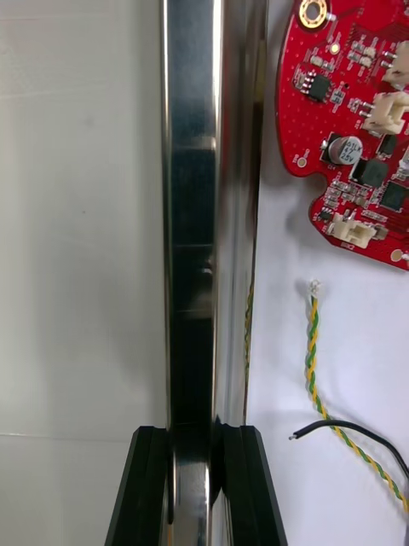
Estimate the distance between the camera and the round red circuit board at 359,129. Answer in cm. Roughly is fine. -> 8 centimetres
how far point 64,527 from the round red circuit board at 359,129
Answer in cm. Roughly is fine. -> 18 centimetres
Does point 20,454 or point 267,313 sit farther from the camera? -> point 20,454
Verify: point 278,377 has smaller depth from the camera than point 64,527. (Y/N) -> Y
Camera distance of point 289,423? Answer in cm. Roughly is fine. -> 12 centimetres
